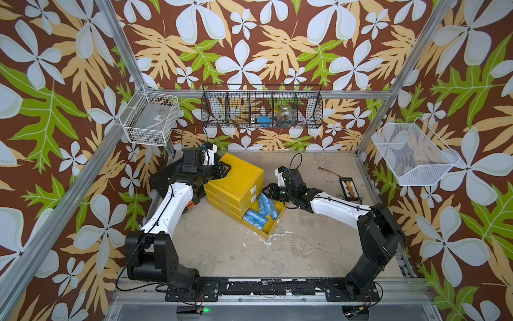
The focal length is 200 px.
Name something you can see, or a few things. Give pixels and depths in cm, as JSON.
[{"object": "white mesh basket", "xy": [400, 144], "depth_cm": 91.3}, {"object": "black plastic tool case", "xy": [174, 173], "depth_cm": 62.6}, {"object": "red black wire", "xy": [319, 167], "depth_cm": 114.4}, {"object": "black base rail", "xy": [297, 289], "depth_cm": 76.7}, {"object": "white wire basket", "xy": [148, 117], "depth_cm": 87.1}, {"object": "black wire basket", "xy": [238, 105], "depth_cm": 98.2}]
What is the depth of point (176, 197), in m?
0.534
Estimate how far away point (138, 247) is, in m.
0.414
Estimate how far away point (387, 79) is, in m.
0.918
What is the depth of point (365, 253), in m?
0.512
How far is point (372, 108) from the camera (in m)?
1.036
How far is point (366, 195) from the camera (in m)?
1.042
